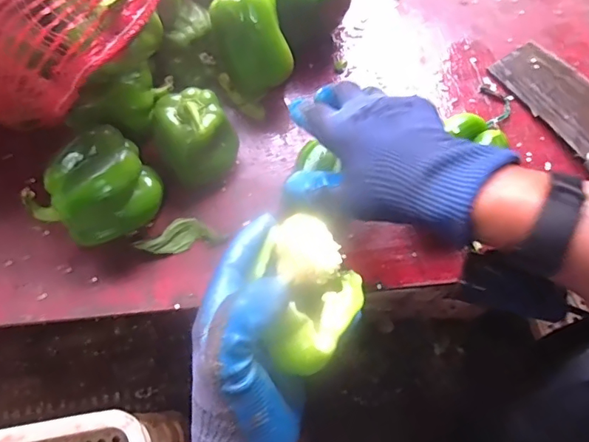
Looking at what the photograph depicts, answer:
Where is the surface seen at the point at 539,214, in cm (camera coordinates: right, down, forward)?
(14.3, -0.4, 28.7)

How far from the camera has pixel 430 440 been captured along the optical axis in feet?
2.375

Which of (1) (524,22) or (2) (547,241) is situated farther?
(1) (524,22)

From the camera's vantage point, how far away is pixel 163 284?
1.534 ft

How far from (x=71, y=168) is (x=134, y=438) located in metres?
0.266

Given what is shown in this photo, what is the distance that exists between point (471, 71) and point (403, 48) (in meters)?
0.080

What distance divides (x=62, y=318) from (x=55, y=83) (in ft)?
0.676

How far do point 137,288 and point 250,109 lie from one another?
21.9 centimetres

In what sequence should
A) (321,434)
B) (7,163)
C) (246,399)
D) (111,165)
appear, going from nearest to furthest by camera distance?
1. (246,399)
2. (111,165)
3. (7,163)
4. (321,434)

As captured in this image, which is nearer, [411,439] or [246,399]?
[246,399]

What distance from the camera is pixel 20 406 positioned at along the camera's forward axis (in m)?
0.748

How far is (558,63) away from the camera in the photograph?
1.776 feet

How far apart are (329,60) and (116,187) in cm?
27.7

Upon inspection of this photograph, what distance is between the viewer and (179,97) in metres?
0.462

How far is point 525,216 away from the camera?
0.959 feet

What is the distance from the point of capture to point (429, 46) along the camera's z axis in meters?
0.552

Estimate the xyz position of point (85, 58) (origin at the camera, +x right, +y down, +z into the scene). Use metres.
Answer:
(-0.151, -0.118, 0.356)

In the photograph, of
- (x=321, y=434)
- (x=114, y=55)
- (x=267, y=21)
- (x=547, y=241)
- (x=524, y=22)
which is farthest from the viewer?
(x=321, y=434)

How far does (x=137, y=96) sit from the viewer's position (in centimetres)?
46.8

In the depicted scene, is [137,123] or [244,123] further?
[244,123]

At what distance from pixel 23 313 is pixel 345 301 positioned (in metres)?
0.310

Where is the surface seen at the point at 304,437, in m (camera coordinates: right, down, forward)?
(0.015, 0.314, 0.714)

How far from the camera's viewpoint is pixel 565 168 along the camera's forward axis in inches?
19.52
